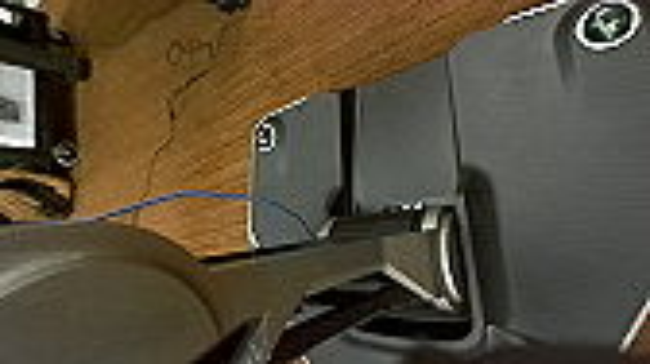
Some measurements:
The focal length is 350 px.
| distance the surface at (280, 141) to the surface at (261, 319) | 581 millimetres. |
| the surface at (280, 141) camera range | 693 millimetres. |
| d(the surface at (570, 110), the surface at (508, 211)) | 137 millimetres. |
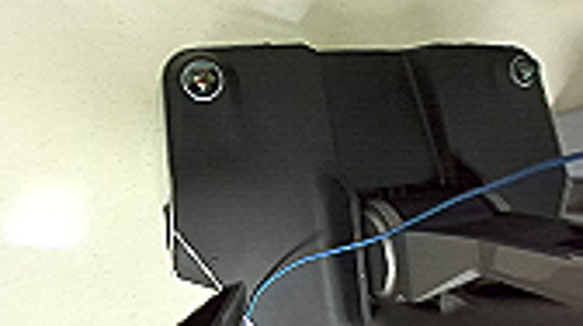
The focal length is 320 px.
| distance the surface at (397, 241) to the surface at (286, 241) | 138 millimetres. |
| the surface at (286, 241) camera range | 405 millimetres. |
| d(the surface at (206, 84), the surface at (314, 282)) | 292 millimetres. |
